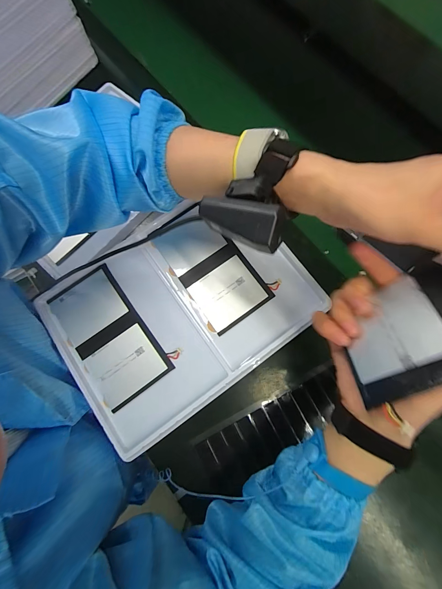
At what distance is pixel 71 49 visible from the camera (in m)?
0.484

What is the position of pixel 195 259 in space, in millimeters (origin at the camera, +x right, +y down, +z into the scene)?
(-37, -51, 393)

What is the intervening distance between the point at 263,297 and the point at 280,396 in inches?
5.79

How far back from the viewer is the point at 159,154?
0.802 ft

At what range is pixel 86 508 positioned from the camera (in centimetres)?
25.1

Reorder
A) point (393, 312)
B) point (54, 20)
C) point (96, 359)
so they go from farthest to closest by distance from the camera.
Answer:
1. point (54, 20)
2. point (96, 359)
3. point (393, 312)

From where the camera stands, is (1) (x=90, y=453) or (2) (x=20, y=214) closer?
(2) (x=20, y=214)

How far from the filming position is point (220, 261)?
372mm

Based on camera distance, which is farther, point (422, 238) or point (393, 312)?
point (393, 312)

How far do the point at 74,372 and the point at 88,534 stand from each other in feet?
0.553

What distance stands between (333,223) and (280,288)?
14.8cm

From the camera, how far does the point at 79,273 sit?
0.380 meters

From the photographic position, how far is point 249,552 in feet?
0.859

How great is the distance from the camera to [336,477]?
0.812 ft

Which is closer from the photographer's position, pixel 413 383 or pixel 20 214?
pixel 413 383

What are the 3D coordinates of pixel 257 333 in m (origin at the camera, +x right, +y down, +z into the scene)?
(0.048, 0.051, 0.353)

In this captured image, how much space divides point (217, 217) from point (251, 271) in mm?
161

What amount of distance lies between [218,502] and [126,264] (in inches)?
12.68

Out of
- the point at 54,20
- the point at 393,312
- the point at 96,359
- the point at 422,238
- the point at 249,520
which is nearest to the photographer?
the point at 422,238

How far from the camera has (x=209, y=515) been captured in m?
0.310

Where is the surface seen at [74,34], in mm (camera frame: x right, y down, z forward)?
(-254, -453, 473)

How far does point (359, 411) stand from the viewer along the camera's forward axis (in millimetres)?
245

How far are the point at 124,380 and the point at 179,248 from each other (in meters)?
0.193
